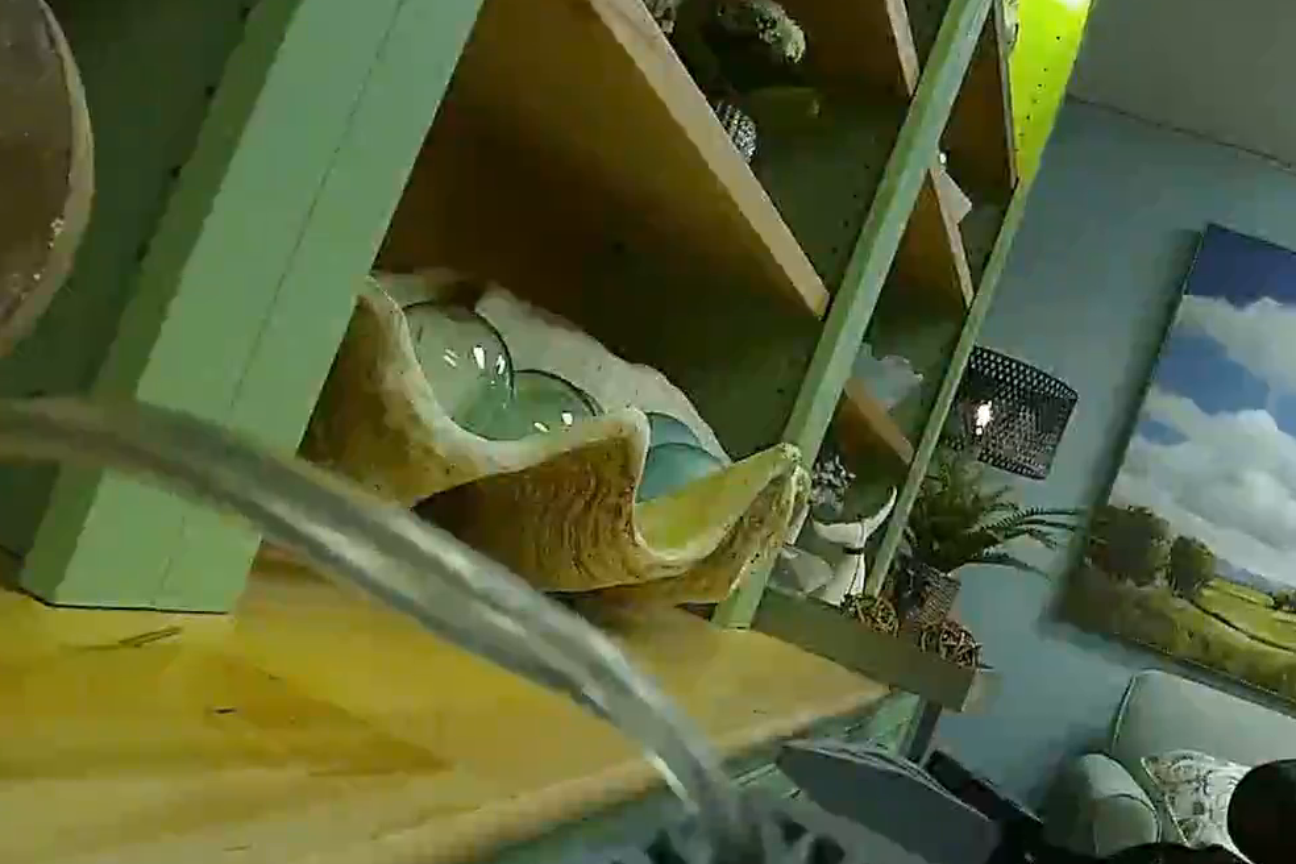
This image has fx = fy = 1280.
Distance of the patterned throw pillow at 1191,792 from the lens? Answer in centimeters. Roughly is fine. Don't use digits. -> Two hundred ninety-one centimetres.
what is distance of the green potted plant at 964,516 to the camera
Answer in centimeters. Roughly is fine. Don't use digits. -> Three hundred eleven centimetres.
